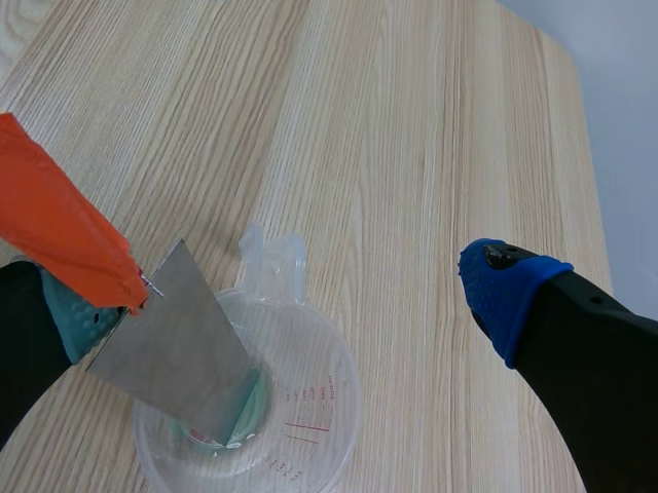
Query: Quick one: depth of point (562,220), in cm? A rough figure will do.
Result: 44 cm
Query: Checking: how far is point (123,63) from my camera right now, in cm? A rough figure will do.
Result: 28 cm
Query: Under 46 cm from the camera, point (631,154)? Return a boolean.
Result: false
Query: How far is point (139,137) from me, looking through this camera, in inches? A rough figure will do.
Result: 11 in
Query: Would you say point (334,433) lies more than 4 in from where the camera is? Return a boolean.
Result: true
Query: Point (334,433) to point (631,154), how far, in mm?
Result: 667 mm
